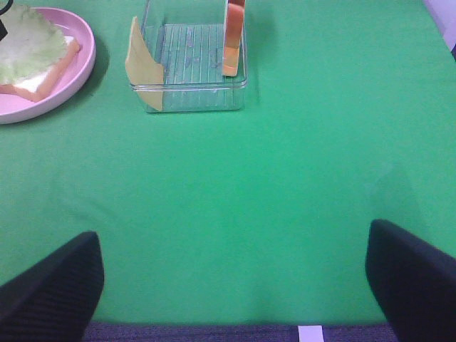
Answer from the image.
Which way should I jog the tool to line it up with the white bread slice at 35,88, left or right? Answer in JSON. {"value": "left"}
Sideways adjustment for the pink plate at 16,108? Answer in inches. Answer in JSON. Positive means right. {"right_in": -9.9}
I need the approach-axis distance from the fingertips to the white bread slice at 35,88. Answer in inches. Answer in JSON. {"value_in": 13.3}
